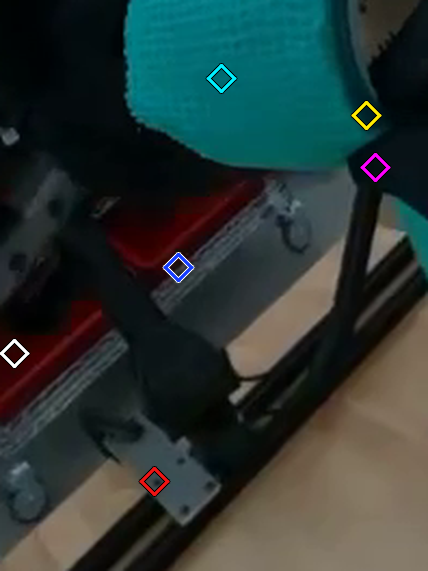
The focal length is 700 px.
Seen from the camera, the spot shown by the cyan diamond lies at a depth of 106mm.
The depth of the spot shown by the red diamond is 735mm.
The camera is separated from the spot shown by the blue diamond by 2174mm.
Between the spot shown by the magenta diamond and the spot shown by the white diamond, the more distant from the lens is the spot shown by the white diamond.
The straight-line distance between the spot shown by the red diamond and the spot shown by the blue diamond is 1463mm.
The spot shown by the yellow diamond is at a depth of 91mm.
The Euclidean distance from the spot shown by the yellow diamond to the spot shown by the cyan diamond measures 26mm.
